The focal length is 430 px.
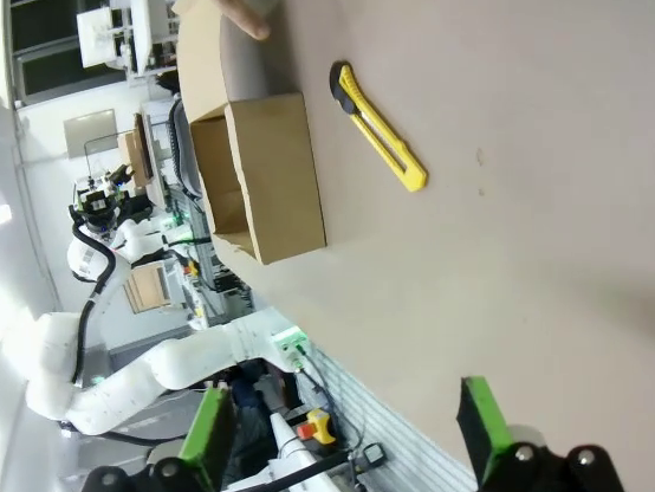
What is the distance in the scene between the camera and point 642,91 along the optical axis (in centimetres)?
15.4

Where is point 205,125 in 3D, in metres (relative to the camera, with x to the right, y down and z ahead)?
(-0.190, -0.189, 0.632)

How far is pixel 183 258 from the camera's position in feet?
8.563

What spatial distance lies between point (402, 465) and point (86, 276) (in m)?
0.903

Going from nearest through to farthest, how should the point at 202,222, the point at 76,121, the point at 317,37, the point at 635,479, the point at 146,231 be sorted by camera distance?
the point at 635,479
the point at 317,37
the point at 202,222
the point at 146,231
the point at 76,121

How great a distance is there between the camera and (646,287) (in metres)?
0.178

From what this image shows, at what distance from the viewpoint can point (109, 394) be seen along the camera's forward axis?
856 millimetres

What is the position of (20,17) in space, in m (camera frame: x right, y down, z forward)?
(-4.111, -3.168, 4.107)

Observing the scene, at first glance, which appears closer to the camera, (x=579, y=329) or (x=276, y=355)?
(x=579, y=329)

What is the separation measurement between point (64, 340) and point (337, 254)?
2.629ft

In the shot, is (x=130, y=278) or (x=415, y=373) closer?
(x=415, y=373)

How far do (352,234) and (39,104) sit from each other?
597.7 cm

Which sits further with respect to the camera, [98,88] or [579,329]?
[98,88]

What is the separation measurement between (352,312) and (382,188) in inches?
6.95

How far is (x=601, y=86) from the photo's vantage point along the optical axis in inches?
6.82

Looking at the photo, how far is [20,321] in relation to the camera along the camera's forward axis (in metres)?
3.562

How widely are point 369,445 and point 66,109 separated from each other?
18.903 ft

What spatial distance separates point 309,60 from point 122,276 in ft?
2.826

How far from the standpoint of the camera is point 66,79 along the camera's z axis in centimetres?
467.4

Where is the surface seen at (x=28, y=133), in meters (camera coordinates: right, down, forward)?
(-3.974, -1.570, 4.609)

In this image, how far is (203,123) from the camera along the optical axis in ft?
2.063

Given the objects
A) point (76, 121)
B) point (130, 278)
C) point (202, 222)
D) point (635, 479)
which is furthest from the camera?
point (76, 121)

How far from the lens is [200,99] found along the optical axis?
524 millimetres
